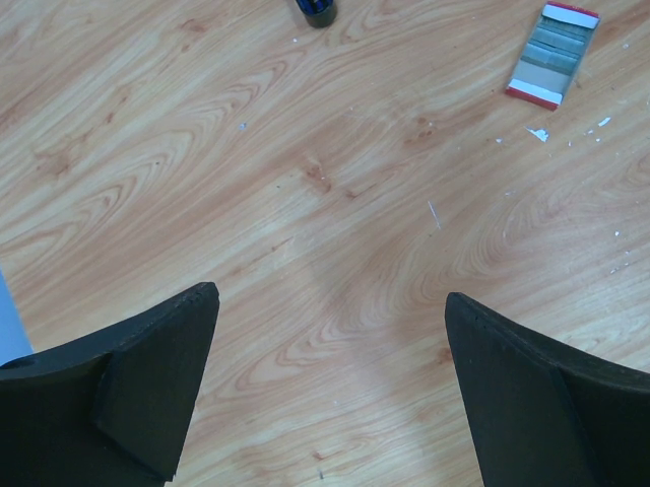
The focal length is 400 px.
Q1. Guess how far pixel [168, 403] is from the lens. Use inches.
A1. 4.2 inches or so.

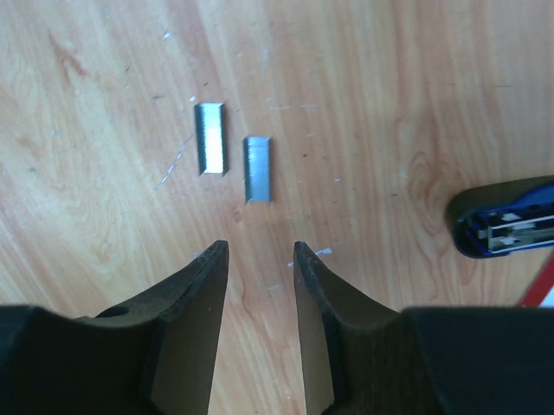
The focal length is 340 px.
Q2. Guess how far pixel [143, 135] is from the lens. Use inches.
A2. 6.8 inches or so.

